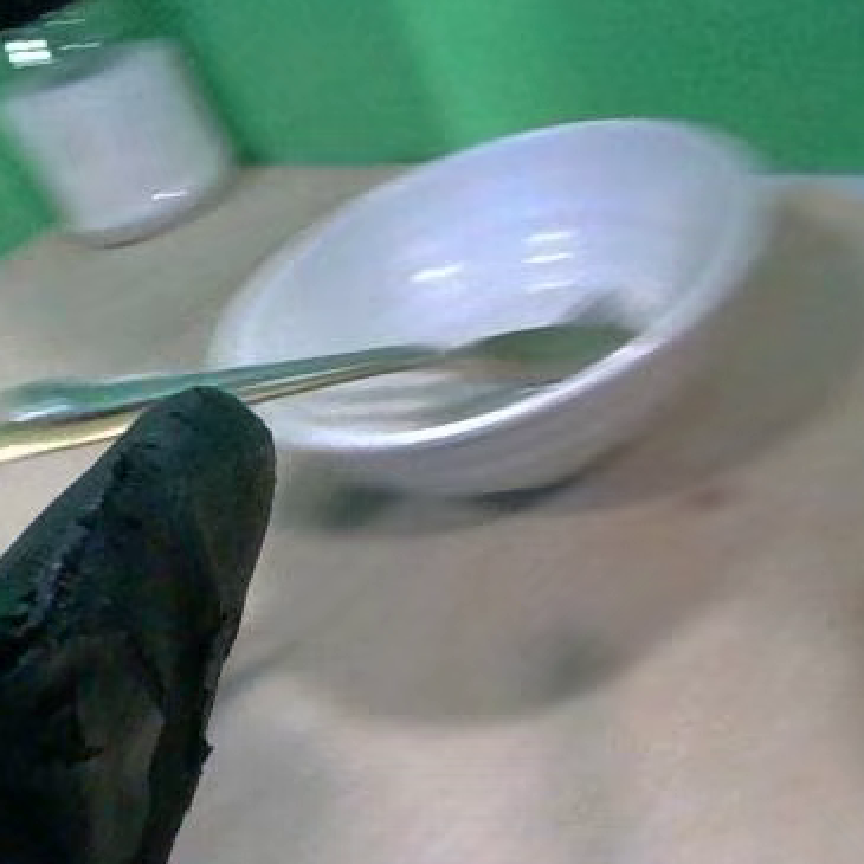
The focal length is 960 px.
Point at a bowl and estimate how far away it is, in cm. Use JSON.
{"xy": [640, 221], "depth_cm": 28.8}
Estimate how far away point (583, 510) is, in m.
0.250
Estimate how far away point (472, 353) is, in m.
0.292
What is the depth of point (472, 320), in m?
0.310
